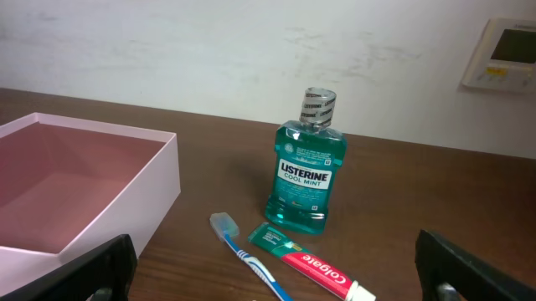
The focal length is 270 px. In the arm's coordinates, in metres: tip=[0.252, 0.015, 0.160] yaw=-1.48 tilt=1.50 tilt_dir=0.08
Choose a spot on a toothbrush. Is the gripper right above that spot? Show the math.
Toothbrush: pixel (222, 222)
Where the gripper would land: below the image
Error right in the image ≈ -0.037 m
Error up in the image ≈ 0.180 m
Image right, in the arm's axes = (cos(yaw), sin(yaw)) = (cos(-1.48), sin(-1.48)) = (0.091, -0.996)
Image up, in the arm's axes = (-sin(yaw), cos(yaw)) = (0.996, 0.091)
Move = error right × image right + error up × image up = -0.037 × (0.091, -0.996) + 0.180 × (0.996, 0.091) = (0.176, 0.053) m
Goal = tip + move = (0.252, 0.015) + (0.176, 0.053) = (0.428, 0.068) m
Length of the move = √(0.176² + 0.053²) = 0.184 m
Lined up (within 0.02 m)? 0.184 ≥ 0.02, so no
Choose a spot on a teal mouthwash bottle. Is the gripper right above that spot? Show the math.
Teal mouthwash bottle: pixel (310, 143)
Where the gripper would land: below the image
Error right in the image ≈ 0.050 m
Error up in the image ≈ 0.180 m
Image right, in the arm's axes = (cos(yaw), sin(yaw)) = (cos(-1.48), sin(-1.48)) = (0.091, -0.996)
Image up, in the arm's axes = (-sin(yaw), cos(yaw)) = (0.996, 0.091)
Move = error right × image right + error up × image up = 0.050 × (0.091, -0.996) + 0.180 × (0.996, 0.091) = (0.184, -0.033) m
Goal = tip + move = (0.252, 0.015) + (0.184, -0.033) = (0.436, -0.018) m
Length of the move = √(0.184² + (-0.033)²) = 0.187 m
Lined up (within 0.02 m)? 0.187 ≥ 0.02, so no
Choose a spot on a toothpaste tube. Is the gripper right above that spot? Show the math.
Toothpaste tube: pixel (266, 237)
Where the gripper would land: below the image
Error right in the image ≈ 0.016 m
Error up in the image ≈ 0.159 m
Image right, in the arm's axes = (cos(yaw), sin(yaw)) = (cos(-1.48), sin(-1.48)) = (0.091, -0.996)
Image up, in the arm's axes = (-sin(yaw), cos(yaw)) = (0.996, 0.091)
Move = error right × image right + error up × image up = 0.016 × (0.091, -0.996) + 0.159 × (0.996, 0.091) = (0.160, -0.001) m
Goal = tip + move = (0.252, 0.015) + (0.160, -0.001) = (0.412, 0.014) m
Length of the move = √(0.160² + (-0.001)²) = 0.160 m
Lined up (within 0.02 m)? 0.160 ≥ 0.02, so no
